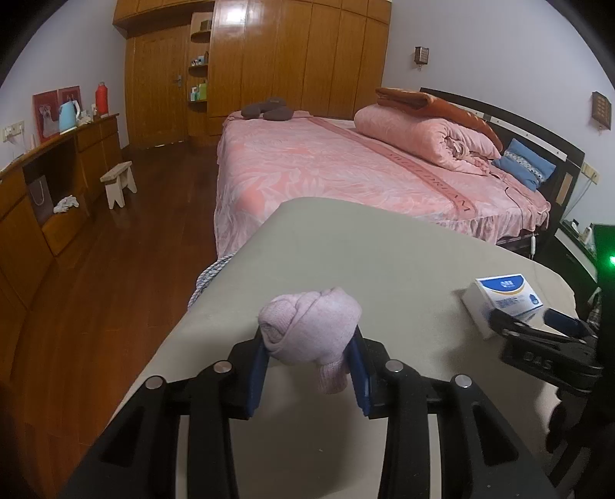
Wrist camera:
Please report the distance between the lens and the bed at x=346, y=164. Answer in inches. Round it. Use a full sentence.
Measured from the camera, the bed at x=346, y=164 is 26 inches away.
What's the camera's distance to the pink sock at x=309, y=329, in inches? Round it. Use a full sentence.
The photo places the pink sock at x=309, y=329 at a depth of 4 inches.
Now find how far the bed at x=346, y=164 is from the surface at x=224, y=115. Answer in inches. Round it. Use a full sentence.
Measured point to point, the surface at x=224, y=115 and the bed at x=346, y=164 are 96 inches apart.
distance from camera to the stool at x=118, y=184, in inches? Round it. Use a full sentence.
The camera sees the stool at x=118, y=184 at a depth of 46 inches.
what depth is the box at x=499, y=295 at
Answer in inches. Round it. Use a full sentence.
Relative to the camera, the box at x=499, y=295 sits at a depth of 7 inches.
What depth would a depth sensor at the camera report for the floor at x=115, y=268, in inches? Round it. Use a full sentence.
The distance from the camera to the floor at x=115, y=268 comes out to 35 inches.
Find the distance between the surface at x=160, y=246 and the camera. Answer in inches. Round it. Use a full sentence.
Along the camera's viewing axis, the surface at x=160, y=246 is 41 inches out.
